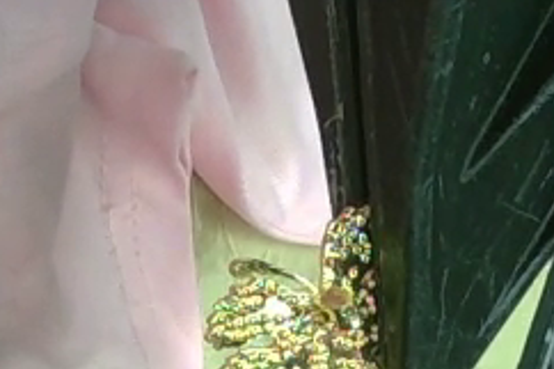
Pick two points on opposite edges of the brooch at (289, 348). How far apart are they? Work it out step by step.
Actual size ≈ 2.2 cm
Opposite edges: (225, 355), (373, 339)
Size in pixels = √((373 − 225)² + (355 − 339)²) = 149 px
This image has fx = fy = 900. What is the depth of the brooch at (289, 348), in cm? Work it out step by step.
Depth = focal length × actual size ÷ size in pixels = 900 × 2.2 ÷ 149 = 13.3 cm
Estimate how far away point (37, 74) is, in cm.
16.8
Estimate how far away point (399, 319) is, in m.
0.126
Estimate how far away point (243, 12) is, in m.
0.203
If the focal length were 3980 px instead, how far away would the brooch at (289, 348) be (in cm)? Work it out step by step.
Depth = focal length × actual size ÷ size in pixels = 3980 × 2.2 ÷ 149 = 58.8 cm
